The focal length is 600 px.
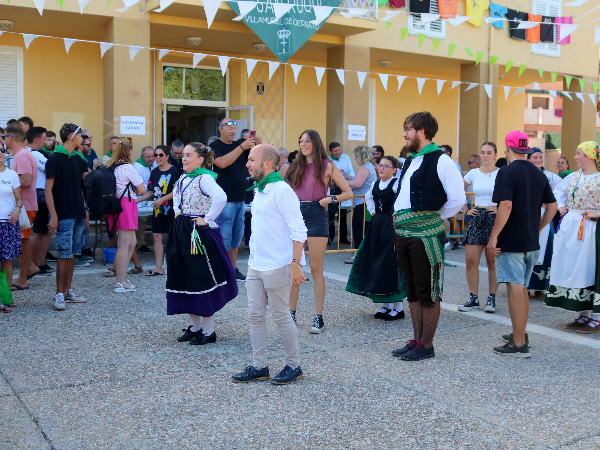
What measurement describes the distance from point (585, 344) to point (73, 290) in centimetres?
539

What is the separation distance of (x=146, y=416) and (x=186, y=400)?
0.31m

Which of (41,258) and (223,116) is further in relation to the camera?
(223,116)

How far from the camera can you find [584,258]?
5.53 meters

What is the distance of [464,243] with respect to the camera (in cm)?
659

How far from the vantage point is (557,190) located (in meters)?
6.00

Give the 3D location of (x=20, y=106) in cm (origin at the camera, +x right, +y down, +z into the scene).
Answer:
(-598, -252, 1273)

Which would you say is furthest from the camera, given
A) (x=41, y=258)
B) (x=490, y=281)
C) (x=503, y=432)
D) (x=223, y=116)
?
(x=223, y=116)

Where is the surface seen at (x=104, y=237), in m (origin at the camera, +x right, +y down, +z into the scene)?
(-3.45, 0.23, 10.51)

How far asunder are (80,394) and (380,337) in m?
2.60

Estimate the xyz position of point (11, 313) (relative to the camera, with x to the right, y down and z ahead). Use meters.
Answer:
(-2.81, 0.87, 5.82)

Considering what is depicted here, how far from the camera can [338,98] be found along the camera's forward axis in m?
14.1

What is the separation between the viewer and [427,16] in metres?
12.4

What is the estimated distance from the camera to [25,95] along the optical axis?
12765mm

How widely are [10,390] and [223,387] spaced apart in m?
1.35

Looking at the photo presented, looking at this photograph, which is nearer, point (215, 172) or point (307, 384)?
point (307, 384)

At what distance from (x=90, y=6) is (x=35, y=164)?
5.32 m

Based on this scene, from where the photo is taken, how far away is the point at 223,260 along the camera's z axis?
497 cm

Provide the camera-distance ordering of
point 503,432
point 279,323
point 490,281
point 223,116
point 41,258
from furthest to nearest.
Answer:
point 223,116, point 41,258, point 490,281, point 279,323, point 503,432

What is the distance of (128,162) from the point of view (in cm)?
706

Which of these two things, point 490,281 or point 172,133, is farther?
point 172,133

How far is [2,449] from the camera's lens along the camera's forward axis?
3.01 m

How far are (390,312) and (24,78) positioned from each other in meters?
10.4
